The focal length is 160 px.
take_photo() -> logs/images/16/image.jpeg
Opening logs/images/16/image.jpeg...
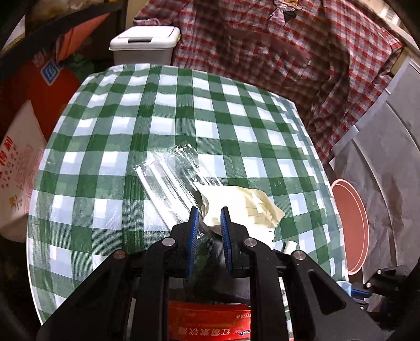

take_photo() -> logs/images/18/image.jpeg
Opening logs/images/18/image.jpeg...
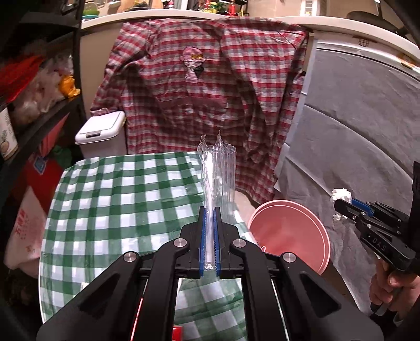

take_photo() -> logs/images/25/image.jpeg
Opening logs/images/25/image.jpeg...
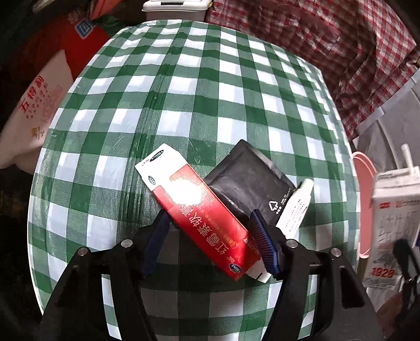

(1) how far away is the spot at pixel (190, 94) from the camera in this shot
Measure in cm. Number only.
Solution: 17.0
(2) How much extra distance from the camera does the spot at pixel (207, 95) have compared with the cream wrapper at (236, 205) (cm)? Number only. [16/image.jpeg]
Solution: 12.1
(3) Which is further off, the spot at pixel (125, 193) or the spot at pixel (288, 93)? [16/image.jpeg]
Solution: spot at pixel (288, 93)
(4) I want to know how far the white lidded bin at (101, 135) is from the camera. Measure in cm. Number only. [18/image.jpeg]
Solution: 47.7
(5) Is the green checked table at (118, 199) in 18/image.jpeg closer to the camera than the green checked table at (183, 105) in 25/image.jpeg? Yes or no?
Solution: No
